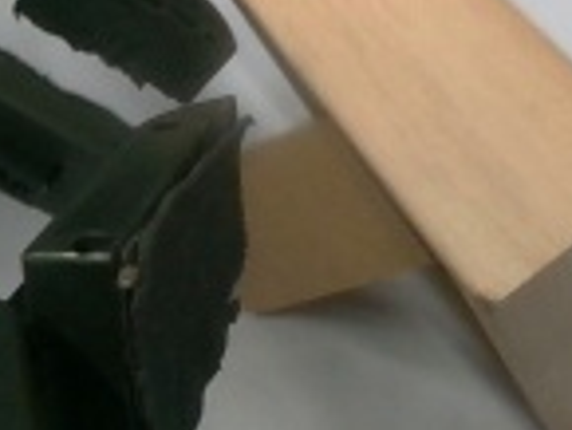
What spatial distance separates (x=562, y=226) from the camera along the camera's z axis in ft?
0.305

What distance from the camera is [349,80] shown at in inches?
4.37

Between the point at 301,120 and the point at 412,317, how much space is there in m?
0.072

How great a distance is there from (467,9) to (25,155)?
0.077 meters

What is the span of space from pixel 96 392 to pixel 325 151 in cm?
10.2

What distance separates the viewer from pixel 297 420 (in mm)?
204

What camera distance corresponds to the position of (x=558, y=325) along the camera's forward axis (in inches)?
4.38

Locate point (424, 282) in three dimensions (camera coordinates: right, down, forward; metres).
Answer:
(0.037, 0.017, 0.225)

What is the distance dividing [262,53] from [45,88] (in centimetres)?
13.9

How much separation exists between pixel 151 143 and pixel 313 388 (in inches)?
5.17

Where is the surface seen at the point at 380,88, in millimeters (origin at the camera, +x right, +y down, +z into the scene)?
(12, -16, 109)

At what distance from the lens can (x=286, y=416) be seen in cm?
20.5

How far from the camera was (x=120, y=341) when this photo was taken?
7.0 centimetres

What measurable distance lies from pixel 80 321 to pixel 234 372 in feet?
0.474

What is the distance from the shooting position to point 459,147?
101 mm

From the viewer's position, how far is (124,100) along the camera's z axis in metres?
0.263

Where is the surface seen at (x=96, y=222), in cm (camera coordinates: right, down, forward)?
(-1.5, 0.0, 7.4)

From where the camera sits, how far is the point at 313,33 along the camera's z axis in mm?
116
